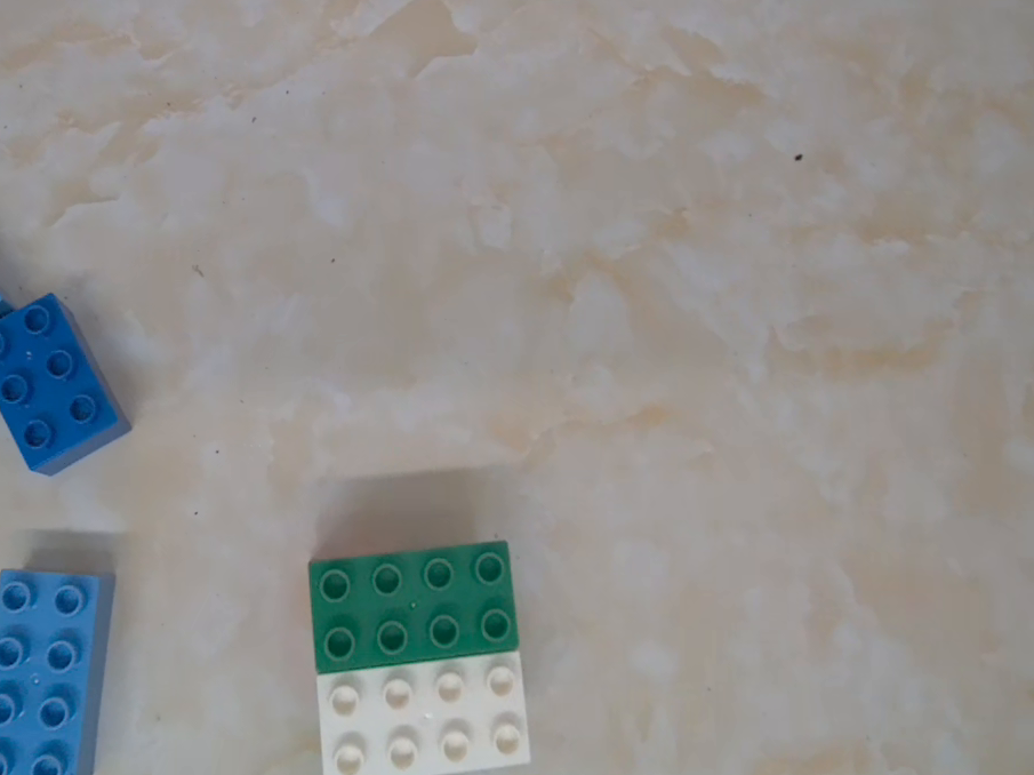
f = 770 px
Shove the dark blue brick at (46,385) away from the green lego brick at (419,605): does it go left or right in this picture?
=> left
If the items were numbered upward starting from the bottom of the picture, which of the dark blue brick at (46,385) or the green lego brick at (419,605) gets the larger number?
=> the dark blue brick
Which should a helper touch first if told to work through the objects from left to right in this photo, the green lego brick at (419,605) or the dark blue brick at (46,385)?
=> the dark blue brick
